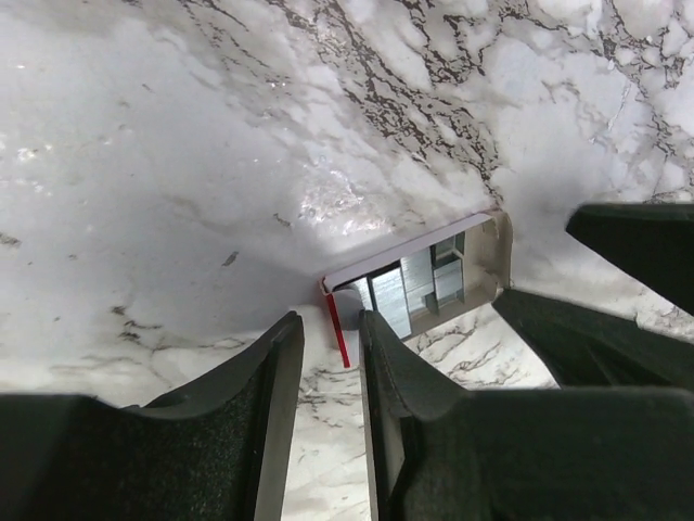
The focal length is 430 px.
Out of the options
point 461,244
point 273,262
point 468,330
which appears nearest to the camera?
point 273,262

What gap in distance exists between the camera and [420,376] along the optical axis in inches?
3.43

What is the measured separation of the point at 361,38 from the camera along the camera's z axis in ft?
0.375

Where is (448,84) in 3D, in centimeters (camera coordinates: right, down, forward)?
(3.0, -5.6, 13.1)

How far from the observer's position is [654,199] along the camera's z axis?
204 mm

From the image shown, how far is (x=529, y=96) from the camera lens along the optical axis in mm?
145

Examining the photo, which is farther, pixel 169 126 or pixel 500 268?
pixel 500 268

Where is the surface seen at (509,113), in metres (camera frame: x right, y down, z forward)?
(0.054, -0.052, 0.145)

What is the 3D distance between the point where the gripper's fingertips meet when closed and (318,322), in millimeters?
11

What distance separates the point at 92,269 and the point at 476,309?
150mm

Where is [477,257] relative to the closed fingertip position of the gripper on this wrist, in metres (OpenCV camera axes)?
(0.058, -0.022, 0.020)

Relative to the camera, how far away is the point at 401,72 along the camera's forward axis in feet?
0.405

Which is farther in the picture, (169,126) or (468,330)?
(468,330)

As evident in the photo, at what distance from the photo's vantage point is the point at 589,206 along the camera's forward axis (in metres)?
0.170

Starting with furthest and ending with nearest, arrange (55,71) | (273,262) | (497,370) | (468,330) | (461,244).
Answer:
(497,370), (468,330), (461,244), (273,262), (55,71)

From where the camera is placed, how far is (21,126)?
9.5 cm

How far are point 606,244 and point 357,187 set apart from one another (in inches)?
4.20

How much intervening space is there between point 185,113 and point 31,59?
32mm

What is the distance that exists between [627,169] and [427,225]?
10.2 centimetres

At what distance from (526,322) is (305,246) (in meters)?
0.078

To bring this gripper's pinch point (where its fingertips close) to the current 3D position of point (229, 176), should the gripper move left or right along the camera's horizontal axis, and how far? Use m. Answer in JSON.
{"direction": "left", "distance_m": 0.027}

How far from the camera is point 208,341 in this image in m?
0.144

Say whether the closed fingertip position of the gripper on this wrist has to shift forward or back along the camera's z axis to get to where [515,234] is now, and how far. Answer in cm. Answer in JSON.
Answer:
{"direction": "forward", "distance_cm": 2.9}

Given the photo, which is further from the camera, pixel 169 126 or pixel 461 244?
pixel 461 244

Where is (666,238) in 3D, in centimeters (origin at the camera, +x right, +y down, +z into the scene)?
(11.2, -1.0, 15.0)

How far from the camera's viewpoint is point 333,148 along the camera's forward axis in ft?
0.416

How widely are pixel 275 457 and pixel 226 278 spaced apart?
6.0cm
